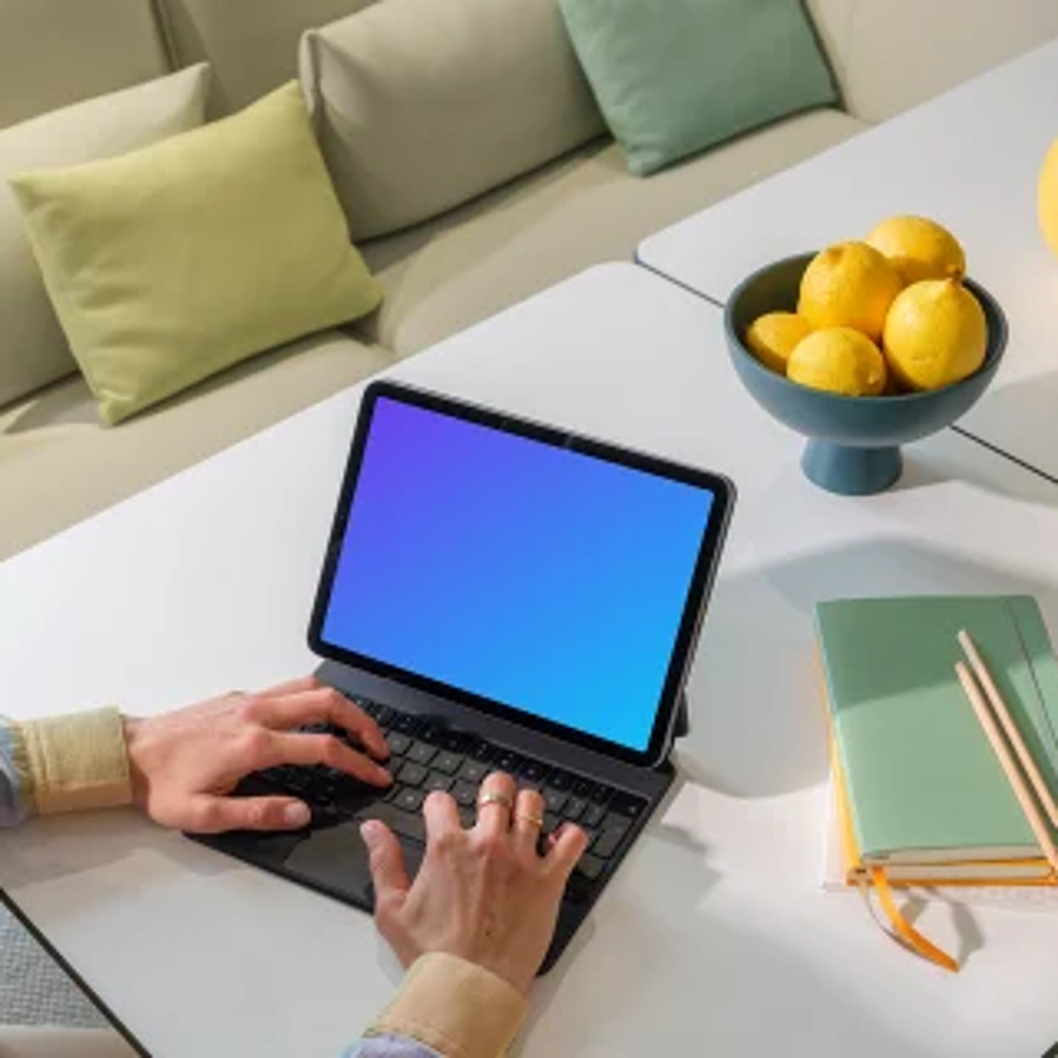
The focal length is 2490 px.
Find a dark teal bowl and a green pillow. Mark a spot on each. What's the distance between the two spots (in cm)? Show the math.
Dark teal bowl: at (838, 418), depth ≈ 197.9 cm
Green pillow: at (193, 252), depth ≈ 278.1 cm
Difference across the image ≈ 67.4 cm
Depth difference = 278.1 - 197.9 = 80.2 cm
Total distance = sqrt(difference across the image^2 + depth difference^2) = sqrt(67.4^2 + 80.2^2) = 104.8 cm
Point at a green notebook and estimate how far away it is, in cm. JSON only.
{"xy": [943, 735], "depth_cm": 183.1}
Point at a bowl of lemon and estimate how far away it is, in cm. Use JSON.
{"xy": [867, 348], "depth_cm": 197.9}
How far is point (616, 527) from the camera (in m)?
1.837
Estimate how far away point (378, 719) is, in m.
1.894
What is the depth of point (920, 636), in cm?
189.7
